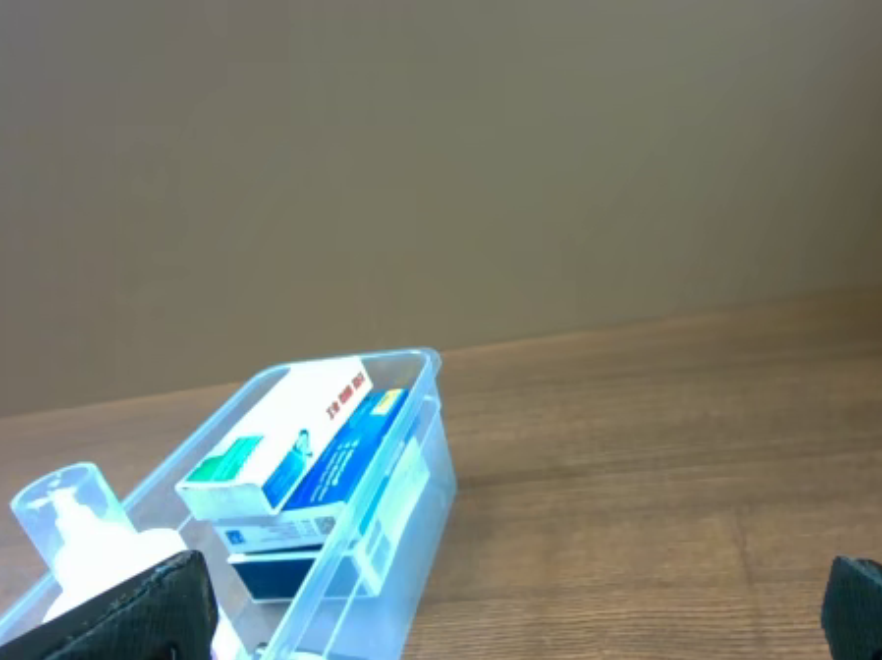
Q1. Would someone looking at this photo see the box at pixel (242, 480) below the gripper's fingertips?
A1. No.

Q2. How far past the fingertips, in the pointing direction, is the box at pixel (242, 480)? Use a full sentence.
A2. The remaining forward travel before the fingers are even with the box at pixel (242, 480) is 17.9 centimetres.

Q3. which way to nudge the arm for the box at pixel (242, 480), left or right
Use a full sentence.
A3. The box at pixel (242, 480) is positioned to the gripper's left.

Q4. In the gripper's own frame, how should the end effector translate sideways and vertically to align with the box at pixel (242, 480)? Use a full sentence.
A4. Aligning the claw with the box at pixel (242, 480) in the gripper frame takes 14.2 centimetres to the left and 11.2 centimetres down.

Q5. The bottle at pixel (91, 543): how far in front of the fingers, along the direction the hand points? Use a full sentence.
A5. In the gripper's forward direction, the gap from the tips to the bottle at pixel (91, 543) measures 11.4 centimetres.

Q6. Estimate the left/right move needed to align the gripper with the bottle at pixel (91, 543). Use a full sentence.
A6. Lining my fingers up with the bottle at pixel (91, 543) takes a sideways move of 16.9 centimetres to the left.

